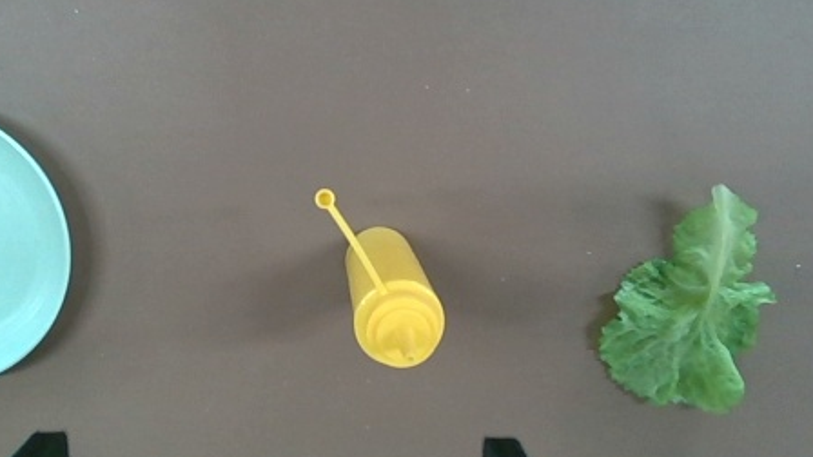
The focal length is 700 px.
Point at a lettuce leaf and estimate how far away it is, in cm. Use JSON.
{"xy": [690, 311], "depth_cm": 49.3}
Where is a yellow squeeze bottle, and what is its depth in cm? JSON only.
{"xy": [400, 320], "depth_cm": 35.4}
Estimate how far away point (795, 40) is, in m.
0.484
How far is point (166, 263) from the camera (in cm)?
50.3
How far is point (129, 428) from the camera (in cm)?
52.3
